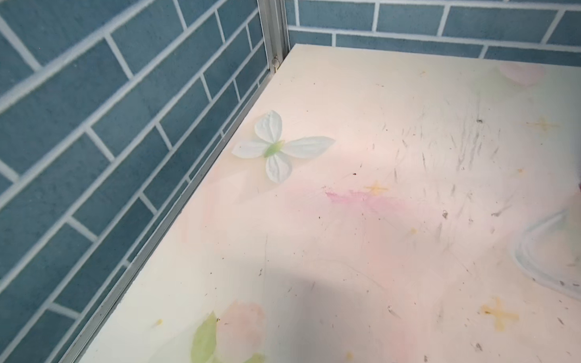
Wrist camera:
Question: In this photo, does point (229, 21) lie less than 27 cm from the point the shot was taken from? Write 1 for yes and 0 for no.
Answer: 0

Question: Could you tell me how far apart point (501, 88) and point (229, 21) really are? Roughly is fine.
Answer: 36 cm.

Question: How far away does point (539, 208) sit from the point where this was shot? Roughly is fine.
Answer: 23 cm.

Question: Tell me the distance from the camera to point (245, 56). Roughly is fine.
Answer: 44 cm.

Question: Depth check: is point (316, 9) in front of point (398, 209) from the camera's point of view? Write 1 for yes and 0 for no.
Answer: 0

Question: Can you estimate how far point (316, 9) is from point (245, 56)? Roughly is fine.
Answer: 13 cm.

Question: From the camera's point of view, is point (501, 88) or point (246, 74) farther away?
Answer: Point (246, 74).

